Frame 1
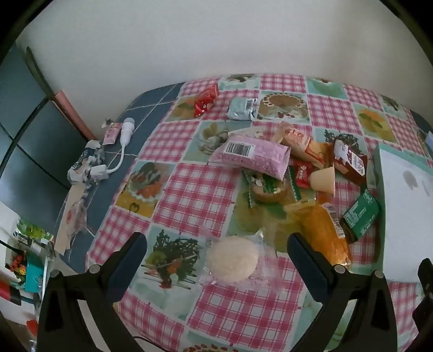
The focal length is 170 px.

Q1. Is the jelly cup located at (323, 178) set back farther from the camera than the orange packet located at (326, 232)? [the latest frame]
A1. yes

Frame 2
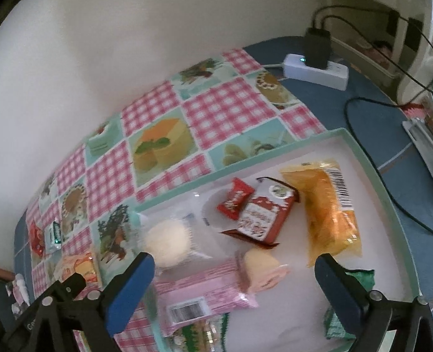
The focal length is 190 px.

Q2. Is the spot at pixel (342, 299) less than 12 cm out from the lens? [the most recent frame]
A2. yes

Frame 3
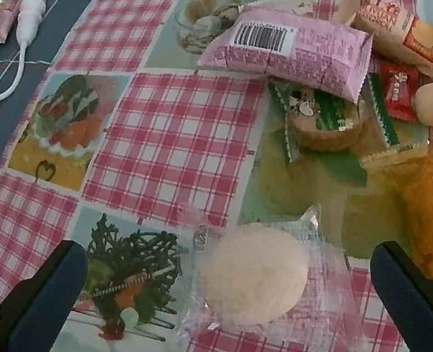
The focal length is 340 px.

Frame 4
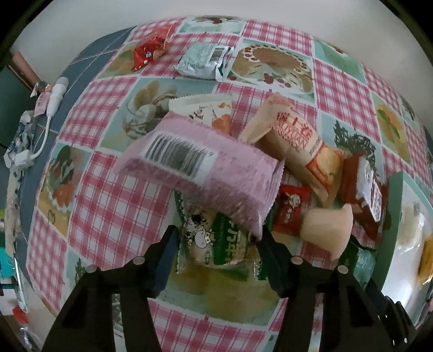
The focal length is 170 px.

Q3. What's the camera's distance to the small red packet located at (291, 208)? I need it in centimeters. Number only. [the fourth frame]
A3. 11.9

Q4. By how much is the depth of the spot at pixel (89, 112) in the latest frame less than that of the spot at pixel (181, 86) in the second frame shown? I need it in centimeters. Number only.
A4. 17.1

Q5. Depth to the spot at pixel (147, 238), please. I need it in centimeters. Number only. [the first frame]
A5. 24.1

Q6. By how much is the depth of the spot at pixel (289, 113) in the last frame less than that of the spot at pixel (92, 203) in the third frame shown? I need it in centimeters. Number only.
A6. 13.7

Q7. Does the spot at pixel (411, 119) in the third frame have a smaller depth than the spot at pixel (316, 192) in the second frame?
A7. no

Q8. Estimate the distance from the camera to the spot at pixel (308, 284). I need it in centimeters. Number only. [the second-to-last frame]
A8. 18.1

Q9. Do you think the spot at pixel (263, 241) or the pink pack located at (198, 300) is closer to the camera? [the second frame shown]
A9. pink pack located at (198, 300)

